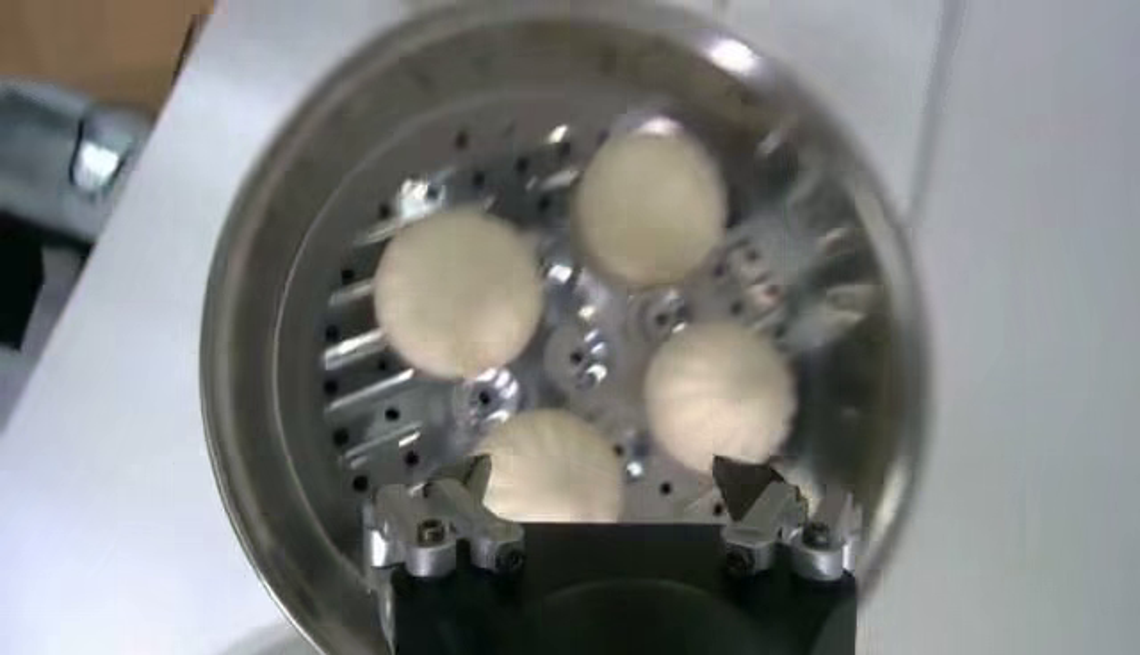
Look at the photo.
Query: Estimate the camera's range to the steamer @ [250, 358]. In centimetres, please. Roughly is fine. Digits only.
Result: 23
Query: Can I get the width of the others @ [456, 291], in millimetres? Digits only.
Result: 74
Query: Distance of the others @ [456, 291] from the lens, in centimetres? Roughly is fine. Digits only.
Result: 25
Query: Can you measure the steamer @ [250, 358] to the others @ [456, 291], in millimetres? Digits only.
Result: 85
